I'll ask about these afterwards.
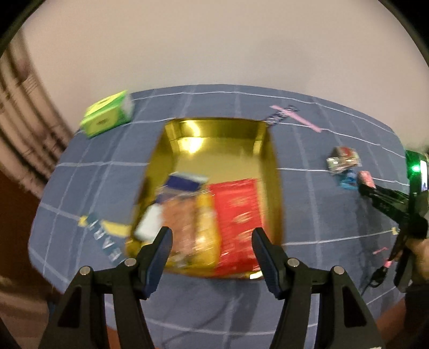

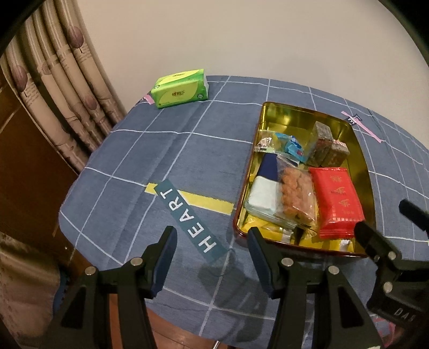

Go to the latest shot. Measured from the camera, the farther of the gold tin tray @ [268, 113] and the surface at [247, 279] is the gold tin tray @ [268, 113].
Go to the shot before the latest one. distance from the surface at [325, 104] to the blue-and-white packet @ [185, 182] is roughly 47.9 cm
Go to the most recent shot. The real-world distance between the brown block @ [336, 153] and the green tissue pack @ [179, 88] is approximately 34.9 cm.
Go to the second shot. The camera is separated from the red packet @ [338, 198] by 13.9 cm.
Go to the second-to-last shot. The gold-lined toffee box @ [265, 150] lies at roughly 26.6 cm from the camera.
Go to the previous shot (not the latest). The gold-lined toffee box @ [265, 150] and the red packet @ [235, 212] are 14.3 cm apart.
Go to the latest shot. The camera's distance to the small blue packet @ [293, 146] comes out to 22.0 cm.
